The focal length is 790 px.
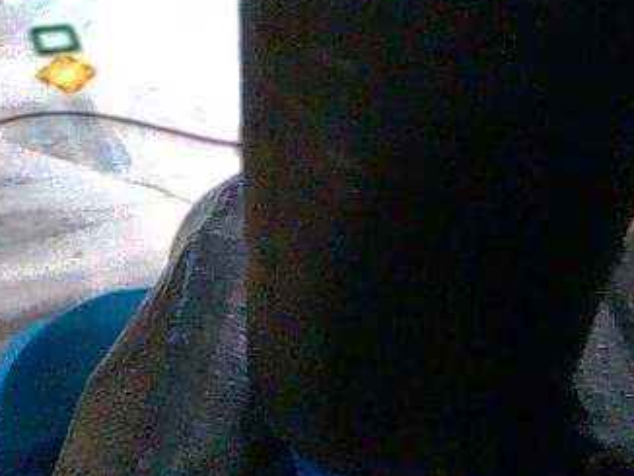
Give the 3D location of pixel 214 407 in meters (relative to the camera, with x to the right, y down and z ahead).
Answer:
(-0.008, 0.012, 0.059)

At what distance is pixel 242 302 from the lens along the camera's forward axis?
0.215 feet

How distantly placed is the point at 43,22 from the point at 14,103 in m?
0.204

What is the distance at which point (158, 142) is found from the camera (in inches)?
44.99

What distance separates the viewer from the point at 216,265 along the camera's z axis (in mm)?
67

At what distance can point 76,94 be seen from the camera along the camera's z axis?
1172 mm

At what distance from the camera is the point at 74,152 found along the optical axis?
1.100 metres

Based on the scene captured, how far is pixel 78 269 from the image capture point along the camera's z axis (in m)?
0.982

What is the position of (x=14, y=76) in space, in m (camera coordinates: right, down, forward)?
(-0.463, -0.246, 1.167)

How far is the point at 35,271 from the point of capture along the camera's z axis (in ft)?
3.173

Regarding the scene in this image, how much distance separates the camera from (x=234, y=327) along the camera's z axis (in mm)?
64

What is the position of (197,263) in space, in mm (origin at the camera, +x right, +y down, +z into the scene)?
(-10, 2, 67)

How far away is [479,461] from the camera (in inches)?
2.52
